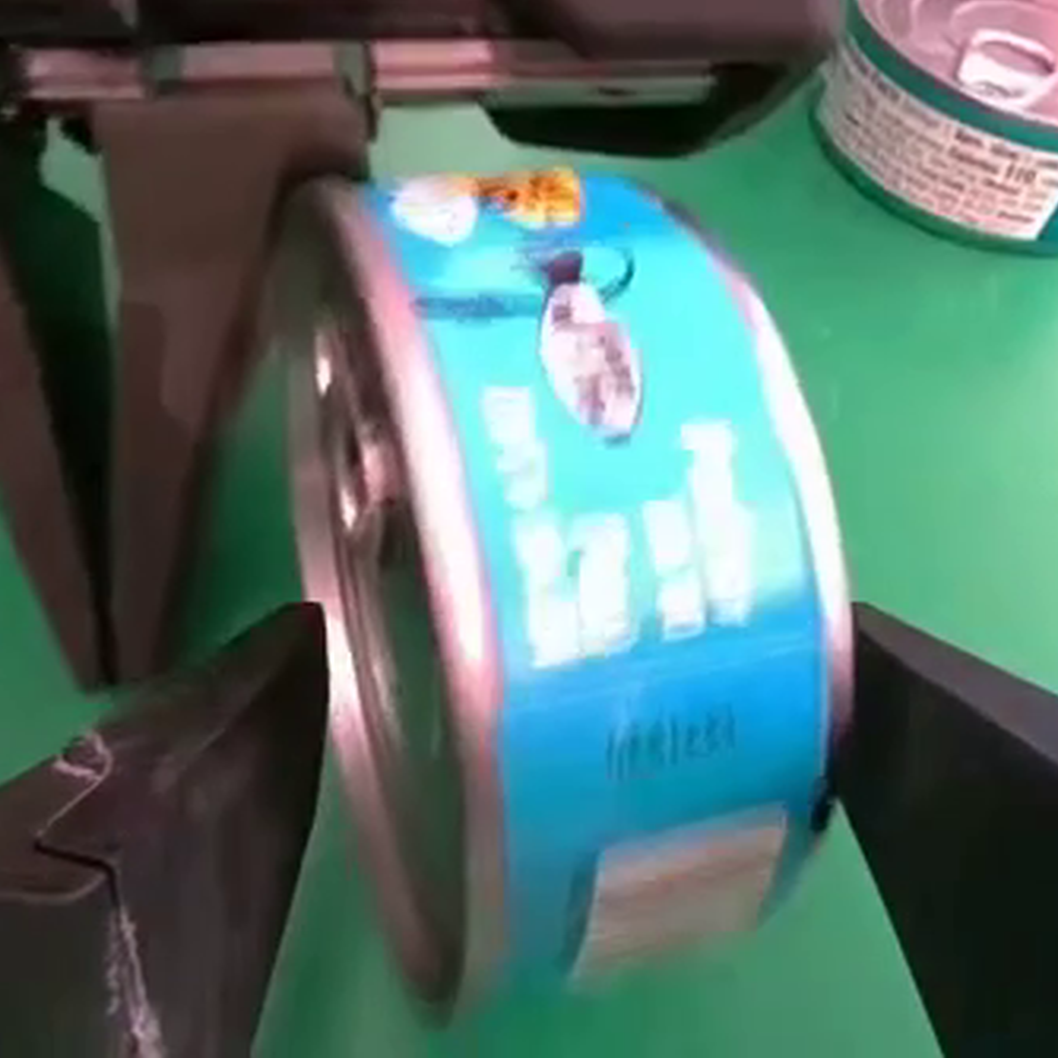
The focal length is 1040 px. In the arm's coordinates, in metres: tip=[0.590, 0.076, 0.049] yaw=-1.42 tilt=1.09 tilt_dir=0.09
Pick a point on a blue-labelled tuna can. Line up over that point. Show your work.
Blue-labelled tuna can: at (581, 581)
Going straight down, the gripper lands at: (598, 654)
Error right in the picture ≈ -0.008 m
Error up in the picture ≈ -0.014 m (measured in the arm's xy plane; from this camera angle, the point appears above the landing spot)
Picture right, in the arm's axes = (cos(yaw), sin(yaw)) = (cos(-1.42), sin(-1.42)) = (0.150, -0.989)
Picture up, in the arm's axes = (-sin(yaw), cos(yaw)) = (0.989, 0.150)
Move = error right × picture right + error up × picture up = -0.008 × (0.150, -0.989) + (-0.014) × (0.989, 0.150) = (-0.015, 0.006) m
Target = tip + move = (0.590, 0.076) + (-0.015, 0.006) = (0.575, 0.082) m
Distance to move = √((-0.015)² + 0.006²) = 0.016 m
Lined up already (within 0.02 m)? 0.016 < 0.02, so yes
